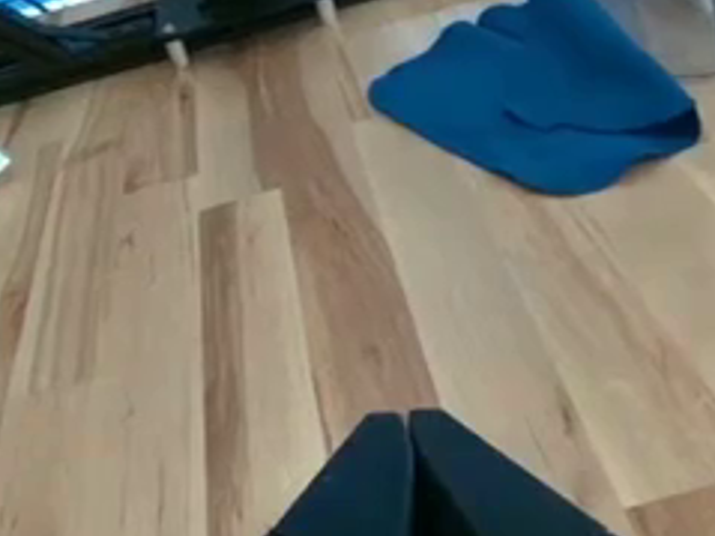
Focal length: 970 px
Query: Need depth of the spot at [103, 61] from the camera.
Result: 67.7cm
Query: what depth is the spot at [261, 387] at
Result: 37.9cm
Query: From where the camera is, is the spot at [450, 300] the more distant one compared to the spot at [459, 109]?
Result: no
Query: Report the depth value at the spot at [492, 396].
Result: 34.8cm
